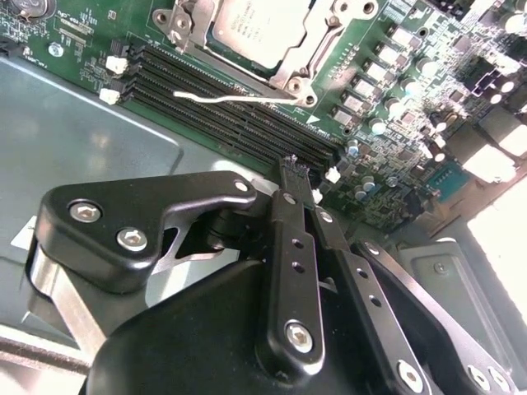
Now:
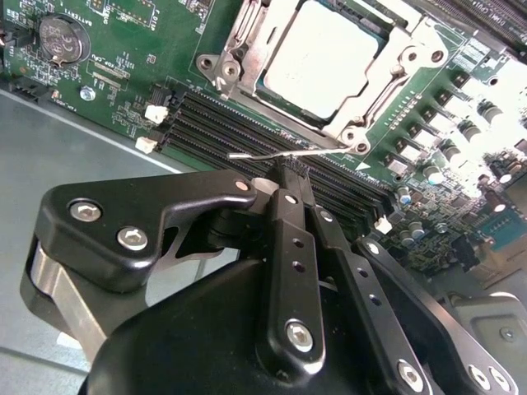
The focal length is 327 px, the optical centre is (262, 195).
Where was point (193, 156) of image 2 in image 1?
[155, 111]
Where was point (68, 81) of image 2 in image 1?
[38, 38]
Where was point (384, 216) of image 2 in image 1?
[334, 167]
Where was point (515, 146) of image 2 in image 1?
[450, 97]
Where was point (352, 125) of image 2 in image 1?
[297, 76]
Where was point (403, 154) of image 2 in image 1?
[346, 104]
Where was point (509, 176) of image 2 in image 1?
[444, 124]
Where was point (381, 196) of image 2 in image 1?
[332, 148]
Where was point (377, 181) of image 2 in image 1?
[328, 134]
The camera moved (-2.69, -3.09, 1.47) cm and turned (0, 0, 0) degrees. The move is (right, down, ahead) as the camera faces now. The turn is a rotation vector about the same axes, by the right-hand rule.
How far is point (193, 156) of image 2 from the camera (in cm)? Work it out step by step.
In image 1: (155, 111)
Lens distortion: small
Corrected for the turn = (155, 111) rotated by (0, 0, 0) degrees = (155, 111)
Shift in y = 111 - 156 = -45 px
Pixels from centre = 111 - 195 = -84 px
Depth = (focal length * move down - pixels from centre * move ahead) / shift = (327 * (-3.09) - (-84) * 1.47) / (-45) = (-1010.43 - (-123.48)) / (-45) = -886.95 / (-45) = 19.7 cm
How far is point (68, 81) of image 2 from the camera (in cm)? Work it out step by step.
In image 1: (38, 38)
Lens distortion: small
Corrected for the turn = (38, 38) rotated by (0, 0, 0) degrees = (38, 38)
Shift in y = 38 - 81 = -43 px
Pixels from centre = 38 - 195 = -157 px
Depth = (focal length * move down - pixels from centre * move ahead) / shift = (327 * (-3.09) - (-157) * 1.47) / (-43) = (-1010.43 - (-230.79)) / (-43) = -779.64 / (-43) = 18.1 cm
